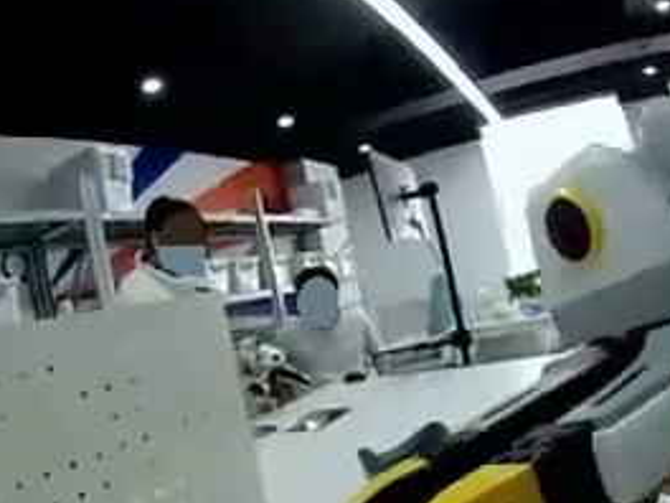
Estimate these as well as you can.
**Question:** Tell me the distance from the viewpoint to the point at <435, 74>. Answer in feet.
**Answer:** About 16.5 ft.

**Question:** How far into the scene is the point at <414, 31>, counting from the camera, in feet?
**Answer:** About 10.5 ft.

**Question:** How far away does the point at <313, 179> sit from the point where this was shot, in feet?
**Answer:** About 17.5 ft.

